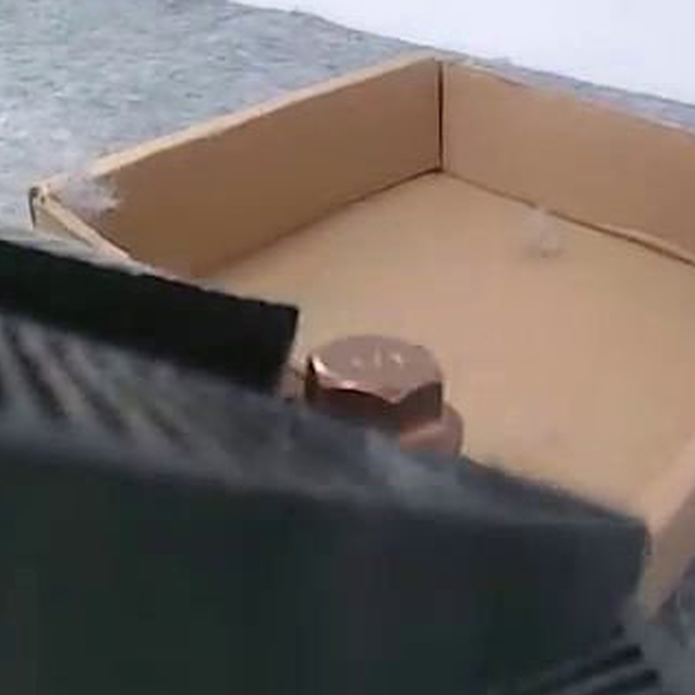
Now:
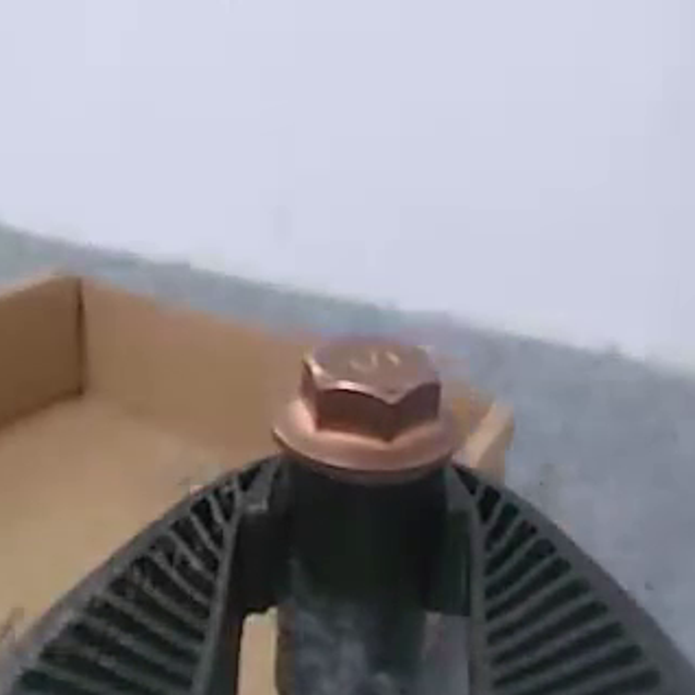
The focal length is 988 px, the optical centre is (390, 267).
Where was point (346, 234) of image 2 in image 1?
[681, 30]
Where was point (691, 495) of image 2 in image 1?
out of view
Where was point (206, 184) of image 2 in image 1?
out of view
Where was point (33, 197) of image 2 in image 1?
out of view
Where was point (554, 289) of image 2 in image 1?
out of view
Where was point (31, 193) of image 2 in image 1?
out of view
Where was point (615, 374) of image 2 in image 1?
out of view
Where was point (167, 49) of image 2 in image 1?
out of view
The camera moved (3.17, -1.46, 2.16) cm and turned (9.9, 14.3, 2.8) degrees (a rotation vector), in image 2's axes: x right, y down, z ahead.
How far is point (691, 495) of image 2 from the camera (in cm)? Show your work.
In image 1: out of view, so can't triangulate
Estimated depth ≈ 33.8 cm
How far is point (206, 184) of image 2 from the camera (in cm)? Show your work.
In image 1: out of view, so can't triangulate
Estimated depth ≈ 46.5 cm
